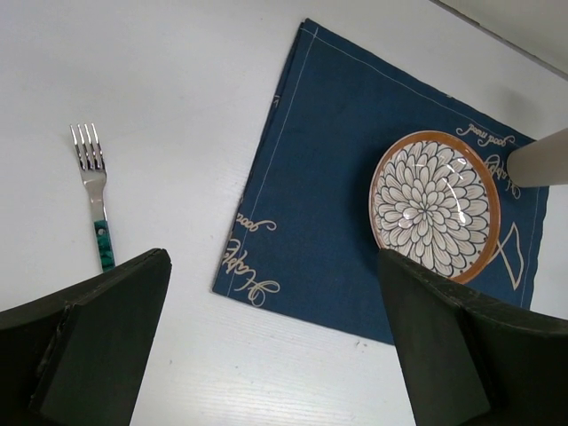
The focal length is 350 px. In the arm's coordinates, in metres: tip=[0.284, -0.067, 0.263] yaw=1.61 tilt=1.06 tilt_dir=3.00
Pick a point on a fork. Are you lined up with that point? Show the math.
Fork: at (91, 182)
Spot straight below the gripper: (214, 264)
Gap right in the image ~ -0.128 m
Gap up in the image ~ 0.085 m
Image right, in the arm's axes = (cos(yaw), sin(yaw)) = (cos(1.61), sin(1.61)) = (-0.039, 0.999)
Image up, in the arm's axes = (-sin(yaw), cos(yaw)) = (-0.999, -0.039)
Move = gap right * image right + gap up * image up = -0.128 * (-0.039, 0.999) + 0.085 * (-0.999, -0.039) = (-0.080, -0.131) m
Target = tip + move = (0.284, -0.067) + (-0.080, -0.131) = (0.204, -0.198) m
Distance to move = sqrt((-0.080)**2 + (-0.131)**2) = 0.153 m
Lined up (within 0.02 m)? 0.153 >= 0.02, so no
